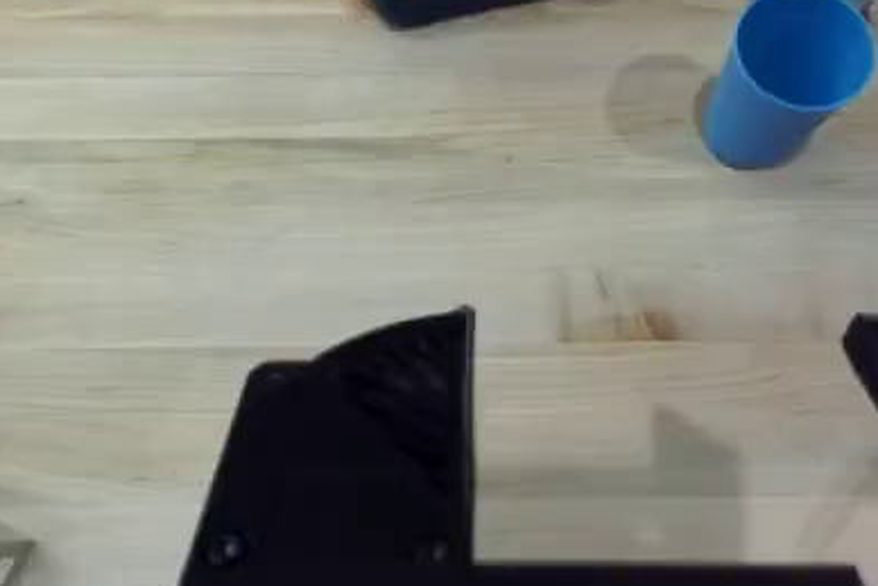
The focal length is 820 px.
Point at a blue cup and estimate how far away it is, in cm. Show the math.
Location: (797, 71)
Opposite edges: (709, 144), (848, 5)
Span in the image = √((848 - 709)² + (144 - 5)²) = 197 px
Real span ≈ 10.9 cm
Distance from the camera = focal length × real span / span in the image = 820 × 10.9 / 197 = 45.4 cm
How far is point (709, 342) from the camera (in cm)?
50.1
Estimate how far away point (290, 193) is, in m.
0.529
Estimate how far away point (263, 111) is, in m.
0.546
